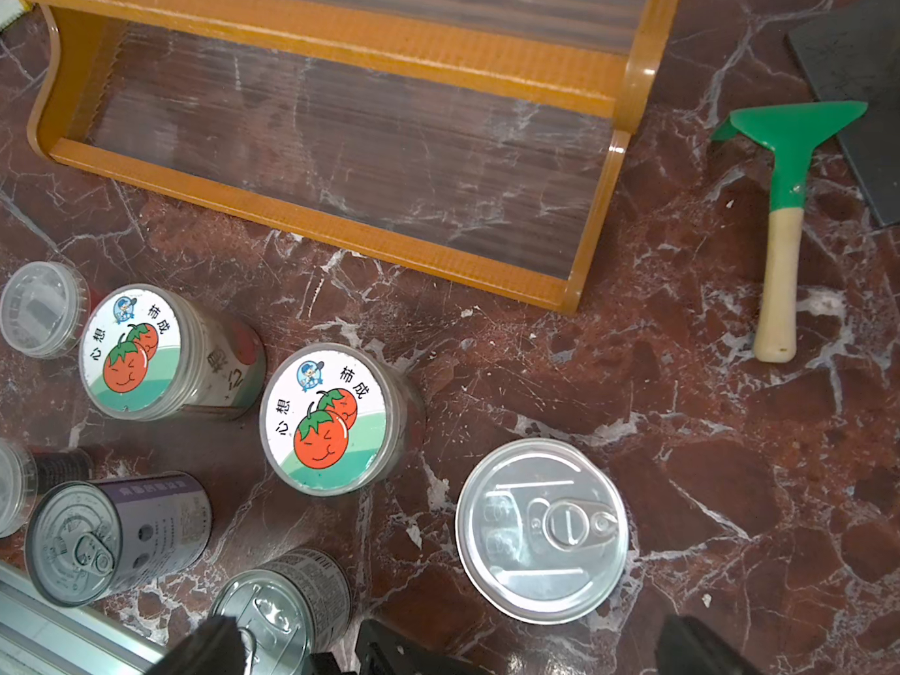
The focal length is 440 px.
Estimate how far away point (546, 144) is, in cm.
33.6
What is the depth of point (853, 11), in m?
0.302
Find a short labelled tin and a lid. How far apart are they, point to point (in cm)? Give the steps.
Short labelled tin: at (117, 533), depth ≈ 28.1 cm
Lid: at (543, 519), depth ≈ 19.9 cm
Difference across the image ≈ 25.6 cm
Depth difference = 28.1 - 19.9 = 8.2 cm
Distance = √(difference across the image² + depth difference²) = √(25.6² + 8.2²) = 26.9 cm
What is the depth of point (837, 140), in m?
0.297
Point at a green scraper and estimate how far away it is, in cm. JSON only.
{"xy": [786, 127], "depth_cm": 26.9}
